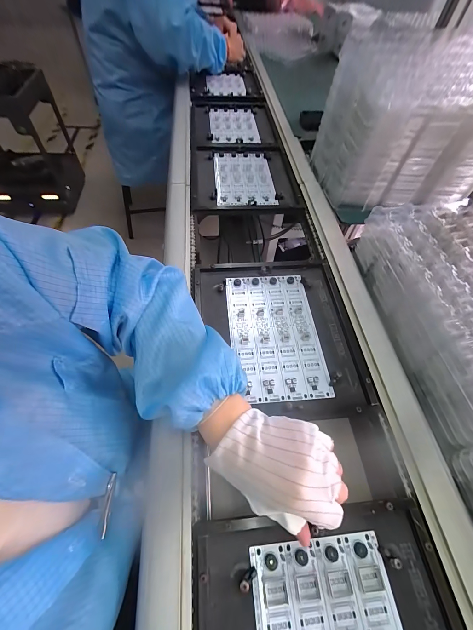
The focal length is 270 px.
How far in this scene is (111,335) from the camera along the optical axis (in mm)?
296

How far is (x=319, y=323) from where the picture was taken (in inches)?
16.54

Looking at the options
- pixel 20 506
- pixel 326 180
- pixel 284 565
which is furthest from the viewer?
pixel 326 180

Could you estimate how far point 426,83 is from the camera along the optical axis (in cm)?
43.6

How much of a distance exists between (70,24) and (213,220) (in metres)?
1.758

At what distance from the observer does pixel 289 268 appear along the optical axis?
0.471 meters

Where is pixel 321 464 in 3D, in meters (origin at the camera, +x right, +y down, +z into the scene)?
(0.075, 0.132, 0.238)

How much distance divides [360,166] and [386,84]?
11.3cm

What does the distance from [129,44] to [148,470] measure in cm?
109.9

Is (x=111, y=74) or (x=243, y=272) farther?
(x=111, y=74)

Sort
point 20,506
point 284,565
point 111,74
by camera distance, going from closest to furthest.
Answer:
1. point 20,506
2. point 284,565
3. point 111,74

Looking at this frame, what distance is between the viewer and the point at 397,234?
398 millimetres

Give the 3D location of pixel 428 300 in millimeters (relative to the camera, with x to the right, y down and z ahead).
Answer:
(252, -19, 354)

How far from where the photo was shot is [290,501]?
219 mm

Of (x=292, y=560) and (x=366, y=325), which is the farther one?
(x=366, y=325)

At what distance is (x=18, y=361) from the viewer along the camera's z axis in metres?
0.215

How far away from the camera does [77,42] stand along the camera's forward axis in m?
1.570

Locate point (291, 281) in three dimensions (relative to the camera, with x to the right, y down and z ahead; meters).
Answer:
(0.092, -0.056, 0.455)

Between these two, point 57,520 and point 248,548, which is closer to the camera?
point 57,520

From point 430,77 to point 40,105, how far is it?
5.860ft

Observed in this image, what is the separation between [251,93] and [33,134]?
94.2 cm

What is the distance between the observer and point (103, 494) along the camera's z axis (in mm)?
275

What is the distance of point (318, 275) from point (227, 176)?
34.5 cm
